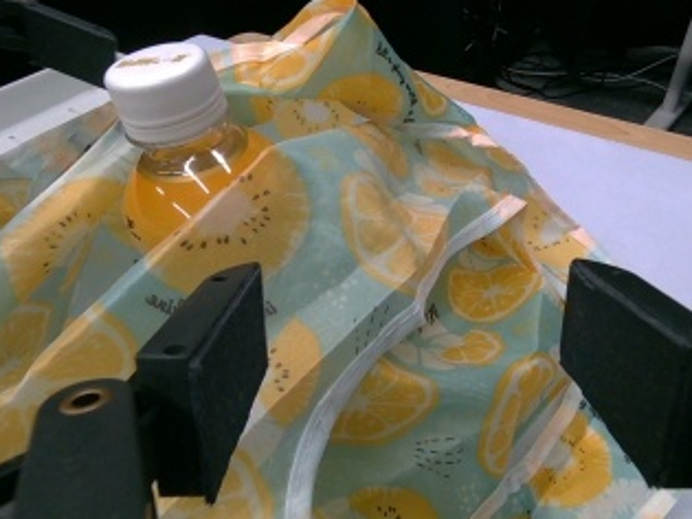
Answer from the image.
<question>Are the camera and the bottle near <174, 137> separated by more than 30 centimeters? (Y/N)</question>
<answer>N.</answer>
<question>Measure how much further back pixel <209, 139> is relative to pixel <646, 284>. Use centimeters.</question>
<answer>Approx. 6.3 centimeters.</answer>
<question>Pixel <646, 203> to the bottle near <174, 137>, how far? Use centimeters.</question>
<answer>Approx. 29.8 centimeters.</answer>
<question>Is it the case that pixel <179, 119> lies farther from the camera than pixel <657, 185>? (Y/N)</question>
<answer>N.</answer>
